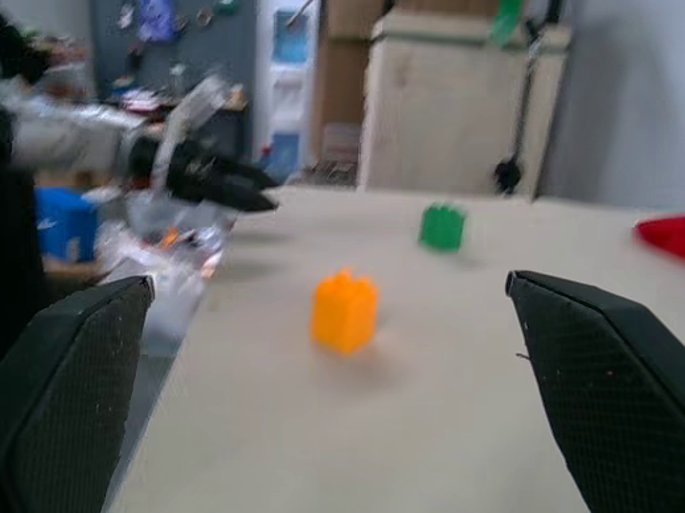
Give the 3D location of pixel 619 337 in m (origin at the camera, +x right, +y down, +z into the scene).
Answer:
(0.038, 0.011, 0.073)

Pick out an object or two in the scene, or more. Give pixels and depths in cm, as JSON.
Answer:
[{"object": "green cube", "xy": [442, 226], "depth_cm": 54.7}, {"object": "orange-yellow cube", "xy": [344, 310], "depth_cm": 32.7}]

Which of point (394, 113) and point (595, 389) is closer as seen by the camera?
point (595, 389)

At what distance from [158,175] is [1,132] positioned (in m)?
0.129

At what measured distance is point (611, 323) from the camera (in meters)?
0.075

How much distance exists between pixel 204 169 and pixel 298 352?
21.8 centimetres

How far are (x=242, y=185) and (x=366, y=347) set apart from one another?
21.9 centimetres

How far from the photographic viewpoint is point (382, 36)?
41.49 inches

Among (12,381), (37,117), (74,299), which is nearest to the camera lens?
(12,381)

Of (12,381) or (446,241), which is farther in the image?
(446,241)

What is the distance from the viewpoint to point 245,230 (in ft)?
1.899

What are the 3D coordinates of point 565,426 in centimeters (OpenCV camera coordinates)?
(3.6, 2.7, 8.6)

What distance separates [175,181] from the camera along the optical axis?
46.6cm

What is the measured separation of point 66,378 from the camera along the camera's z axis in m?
0.063

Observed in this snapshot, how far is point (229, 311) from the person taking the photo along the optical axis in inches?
15.34

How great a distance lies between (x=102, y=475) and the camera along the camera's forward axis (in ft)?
0.243

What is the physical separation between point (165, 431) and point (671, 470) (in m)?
0.241

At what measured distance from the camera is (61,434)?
61mm
